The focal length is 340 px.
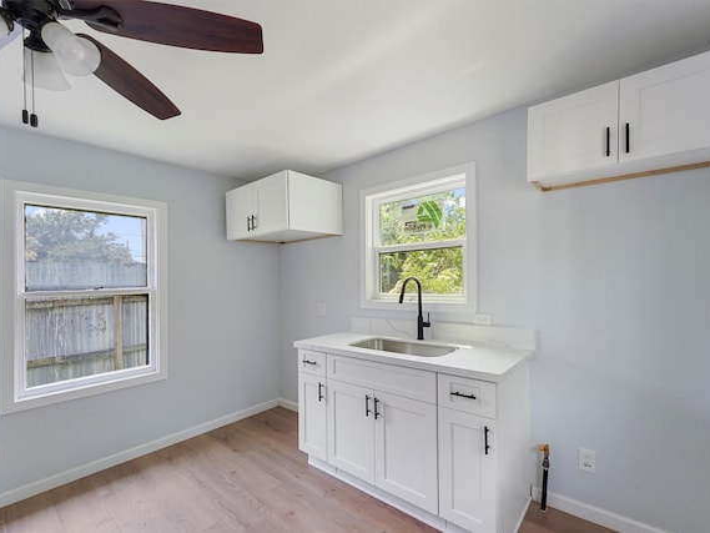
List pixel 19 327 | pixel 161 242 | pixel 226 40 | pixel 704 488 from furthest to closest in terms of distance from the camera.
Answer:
pixel 161 242 > pixel 19 327 > pixel 704 488 > pixel 226 40

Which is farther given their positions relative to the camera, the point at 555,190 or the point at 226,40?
the point at 555,190

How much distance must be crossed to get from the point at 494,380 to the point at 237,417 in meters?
2.72

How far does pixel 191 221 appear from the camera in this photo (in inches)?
124

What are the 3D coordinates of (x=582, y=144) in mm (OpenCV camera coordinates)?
(1105, -594, 1615)

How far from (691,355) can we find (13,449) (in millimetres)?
3910

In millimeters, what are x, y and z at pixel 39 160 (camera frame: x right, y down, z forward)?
(-2140, -721, 2385)

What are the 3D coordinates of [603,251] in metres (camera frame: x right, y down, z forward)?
(1.36, -0.08, 1.81)

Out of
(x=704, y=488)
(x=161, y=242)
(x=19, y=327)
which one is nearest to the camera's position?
(x=704, y=488)

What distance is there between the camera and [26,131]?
7.69 feet

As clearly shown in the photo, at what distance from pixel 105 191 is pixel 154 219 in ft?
1.26

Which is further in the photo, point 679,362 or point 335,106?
point 335,106

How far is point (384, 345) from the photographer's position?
8.78ft

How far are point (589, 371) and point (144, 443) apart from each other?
3.25m

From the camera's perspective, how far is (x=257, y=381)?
3.58m

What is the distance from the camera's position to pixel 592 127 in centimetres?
158

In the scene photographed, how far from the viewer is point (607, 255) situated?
1.80 m

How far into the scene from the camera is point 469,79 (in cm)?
180

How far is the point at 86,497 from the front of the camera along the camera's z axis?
87.9 inches

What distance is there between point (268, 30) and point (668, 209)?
80.6 inches

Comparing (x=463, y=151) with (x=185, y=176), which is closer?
(x=463, y=151)

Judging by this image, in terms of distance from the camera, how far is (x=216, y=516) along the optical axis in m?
2.01

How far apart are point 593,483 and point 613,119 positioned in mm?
1897
